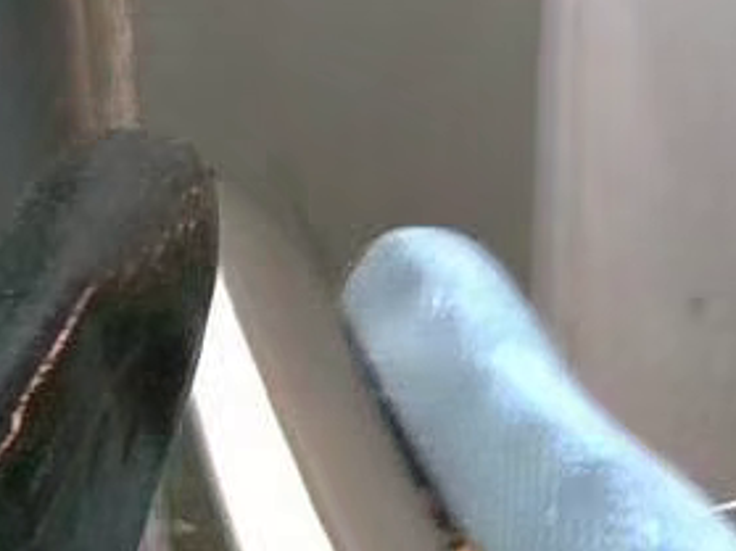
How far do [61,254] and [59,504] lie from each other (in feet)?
0.06

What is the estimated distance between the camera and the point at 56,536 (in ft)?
0.23

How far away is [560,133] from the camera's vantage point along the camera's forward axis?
894 mm

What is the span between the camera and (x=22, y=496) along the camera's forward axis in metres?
0.07

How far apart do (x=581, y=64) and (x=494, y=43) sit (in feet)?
0.31

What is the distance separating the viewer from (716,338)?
0.85m

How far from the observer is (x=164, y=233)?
8.5 cm

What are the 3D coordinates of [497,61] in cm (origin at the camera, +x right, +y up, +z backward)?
(10.1, 16.8, -82.3)

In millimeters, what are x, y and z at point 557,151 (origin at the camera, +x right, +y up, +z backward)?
(162, 106, -899)

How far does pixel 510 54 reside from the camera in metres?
0.83

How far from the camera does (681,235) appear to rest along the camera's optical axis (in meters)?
0.85

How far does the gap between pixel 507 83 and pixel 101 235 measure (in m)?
0.79

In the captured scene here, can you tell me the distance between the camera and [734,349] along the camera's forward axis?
84.2 cm
